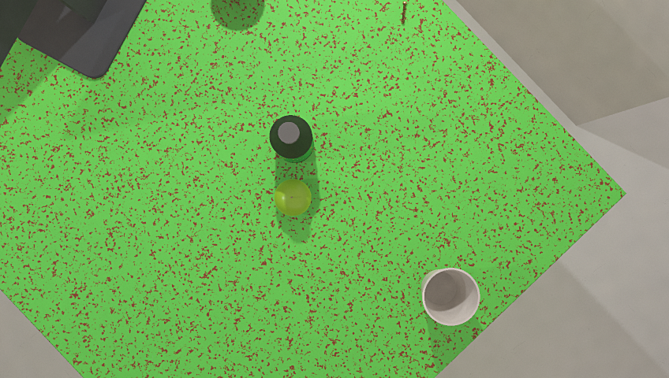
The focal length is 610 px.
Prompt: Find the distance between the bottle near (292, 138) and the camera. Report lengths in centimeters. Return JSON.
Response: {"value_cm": 86}

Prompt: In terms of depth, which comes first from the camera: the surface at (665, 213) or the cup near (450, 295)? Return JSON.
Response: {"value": "cup near (450, 295)"}

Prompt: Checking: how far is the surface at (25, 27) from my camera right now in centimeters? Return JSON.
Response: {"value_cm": 102}

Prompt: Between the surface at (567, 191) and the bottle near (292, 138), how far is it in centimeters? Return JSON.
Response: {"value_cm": 49}

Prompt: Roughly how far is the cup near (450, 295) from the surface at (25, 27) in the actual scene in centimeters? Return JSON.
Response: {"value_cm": 84}

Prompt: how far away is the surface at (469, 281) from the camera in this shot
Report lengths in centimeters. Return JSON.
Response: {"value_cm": 95}

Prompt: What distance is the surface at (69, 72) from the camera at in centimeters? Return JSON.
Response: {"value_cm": 103}

